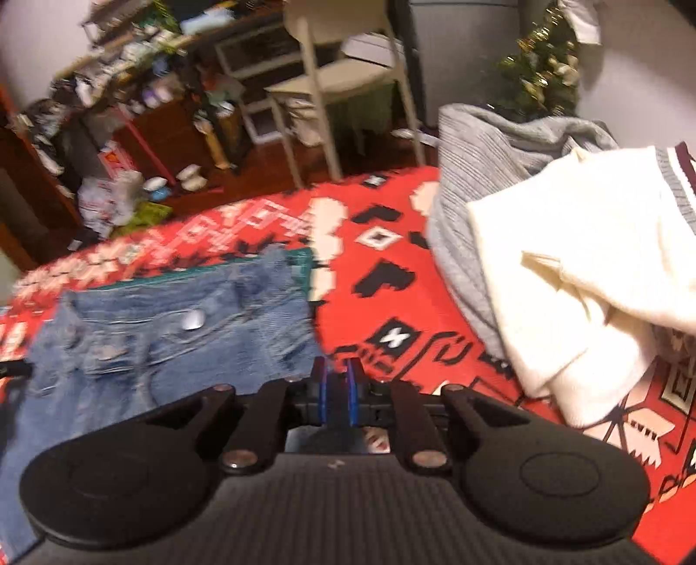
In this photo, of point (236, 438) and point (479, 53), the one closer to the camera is point (236, 438).
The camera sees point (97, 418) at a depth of 177 mm.
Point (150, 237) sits 350 mm from the camera.
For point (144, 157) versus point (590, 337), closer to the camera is point (590, 337).
